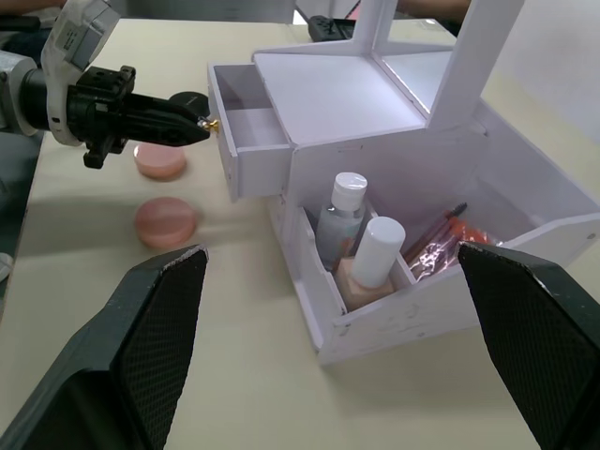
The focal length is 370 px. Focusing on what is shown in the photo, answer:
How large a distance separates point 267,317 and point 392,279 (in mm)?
109

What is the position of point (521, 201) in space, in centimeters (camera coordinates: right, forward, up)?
(17.8, 29.6, 1.7)

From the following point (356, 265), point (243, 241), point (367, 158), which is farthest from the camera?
point (243, 241)

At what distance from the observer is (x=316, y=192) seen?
0.299 metres

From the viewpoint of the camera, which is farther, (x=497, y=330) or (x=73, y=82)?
(x=73, y=82)

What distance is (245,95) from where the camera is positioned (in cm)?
37.2

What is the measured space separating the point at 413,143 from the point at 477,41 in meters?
0.081

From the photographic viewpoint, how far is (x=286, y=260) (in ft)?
1.099

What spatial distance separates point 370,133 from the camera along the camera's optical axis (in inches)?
10.84

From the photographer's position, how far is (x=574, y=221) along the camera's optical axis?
22.9cm

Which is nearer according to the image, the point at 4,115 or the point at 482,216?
the point at 4,115

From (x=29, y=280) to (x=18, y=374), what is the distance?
7.9 centimetres

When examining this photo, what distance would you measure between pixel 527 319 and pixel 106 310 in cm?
8.1

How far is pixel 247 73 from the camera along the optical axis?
0.357 m

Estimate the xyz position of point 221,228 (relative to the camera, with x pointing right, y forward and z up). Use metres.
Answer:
(-0.079, 0.362, -0.006)

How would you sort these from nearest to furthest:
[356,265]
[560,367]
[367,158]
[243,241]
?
[560,367] < [356,265] < [367,158] < [243,241]

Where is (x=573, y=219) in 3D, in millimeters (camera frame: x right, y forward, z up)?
(170, 230, 1)

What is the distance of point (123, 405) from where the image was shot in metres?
0.059

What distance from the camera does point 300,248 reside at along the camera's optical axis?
301 millimetres

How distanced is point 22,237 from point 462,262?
1.209 feet

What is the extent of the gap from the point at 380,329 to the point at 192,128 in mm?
216

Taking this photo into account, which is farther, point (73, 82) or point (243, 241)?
point (243, 241)

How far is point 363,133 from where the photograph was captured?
10.84 inches
